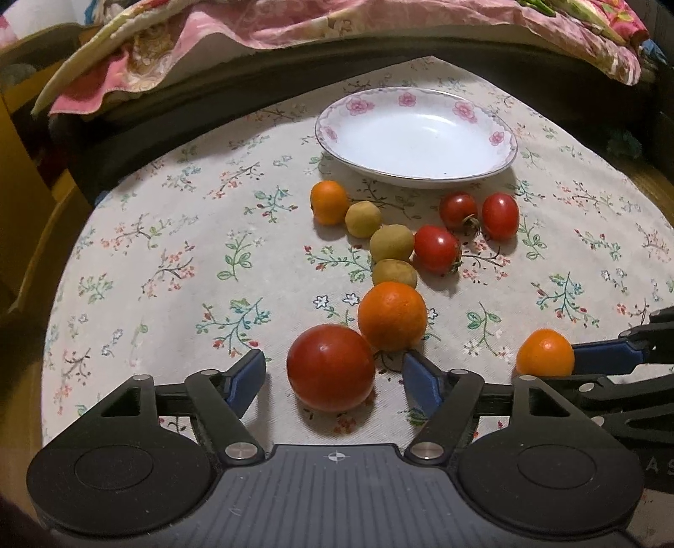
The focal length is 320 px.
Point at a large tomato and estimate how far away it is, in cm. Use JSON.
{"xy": [331, 362], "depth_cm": 13.1}
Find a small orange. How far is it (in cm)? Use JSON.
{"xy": [391, 311], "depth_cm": 15.0}
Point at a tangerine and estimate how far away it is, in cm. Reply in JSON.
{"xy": [328, 198], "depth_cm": 21.0}
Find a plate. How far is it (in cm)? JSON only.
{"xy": [415, 138], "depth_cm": 27.7}
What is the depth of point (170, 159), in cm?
30.8
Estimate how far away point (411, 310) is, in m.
0.151
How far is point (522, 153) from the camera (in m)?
0.268
